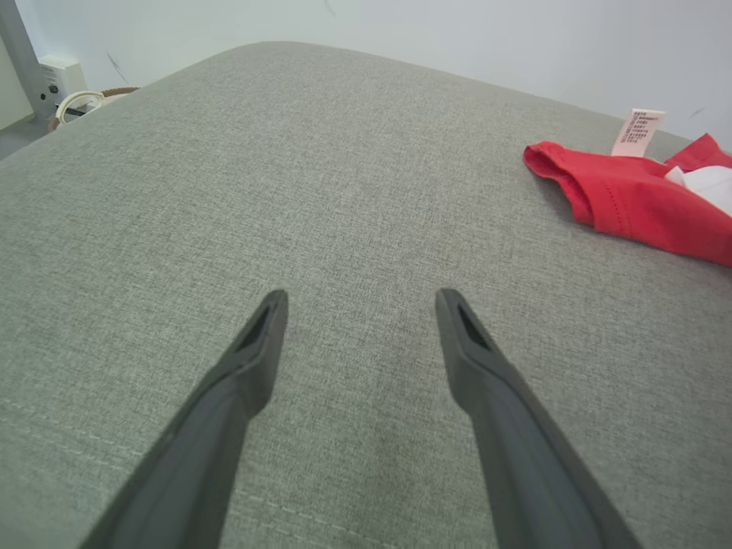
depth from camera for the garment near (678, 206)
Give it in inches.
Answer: It's roughly 7.8 inches from the lens.
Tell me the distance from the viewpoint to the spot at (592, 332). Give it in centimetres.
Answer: It's about 17.0 centimetres away.
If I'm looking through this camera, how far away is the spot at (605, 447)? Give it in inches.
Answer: Somewhere near 5.6 inches.
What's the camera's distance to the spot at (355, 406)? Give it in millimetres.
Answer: Close to 142 millimetres.
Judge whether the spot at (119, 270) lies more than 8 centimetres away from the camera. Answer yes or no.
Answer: Yes
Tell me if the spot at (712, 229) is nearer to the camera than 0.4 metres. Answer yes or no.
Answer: Yes
